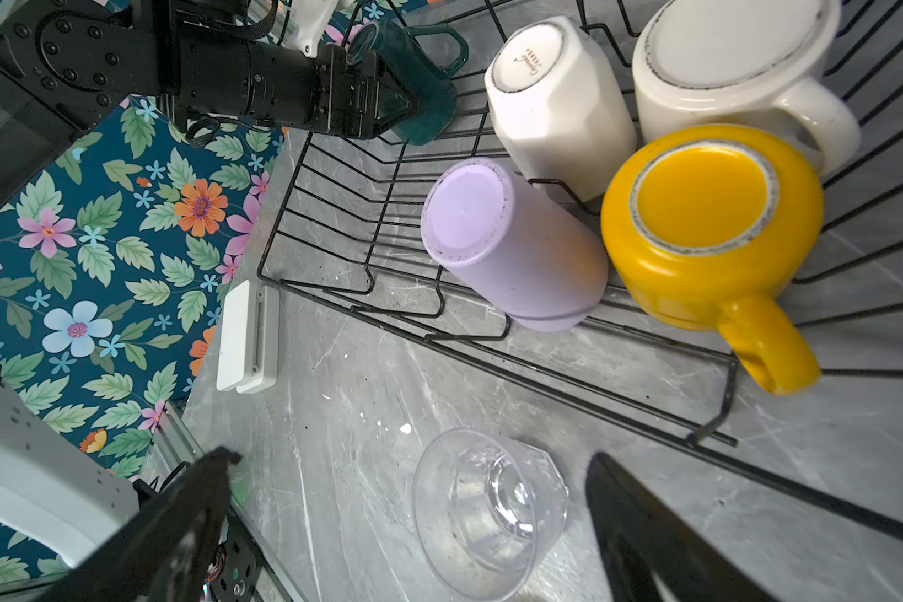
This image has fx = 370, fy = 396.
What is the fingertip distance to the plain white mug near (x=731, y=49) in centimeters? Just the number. 24.4
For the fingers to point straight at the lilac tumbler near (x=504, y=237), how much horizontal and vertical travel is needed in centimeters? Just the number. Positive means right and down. [5.3, -1.3]
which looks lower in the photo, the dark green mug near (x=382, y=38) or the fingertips the fingertips
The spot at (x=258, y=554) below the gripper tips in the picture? yes
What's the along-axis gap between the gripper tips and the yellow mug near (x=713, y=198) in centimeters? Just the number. 9.0
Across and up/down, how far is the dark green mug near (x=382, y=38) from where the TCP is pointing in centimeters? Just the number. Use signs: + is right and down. [-1.4, -10.5]
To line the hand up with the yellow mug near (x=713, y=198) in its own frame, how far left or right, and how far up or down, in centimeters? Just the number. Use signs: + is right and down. [13.5, -3.7]
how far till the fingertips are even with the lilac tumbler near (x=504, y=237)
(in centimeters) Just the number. 10.8
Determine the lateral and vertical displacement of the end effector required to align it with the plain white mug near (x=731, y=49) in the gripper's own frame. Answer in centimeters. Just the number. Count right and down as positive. [16.9, -9.2]
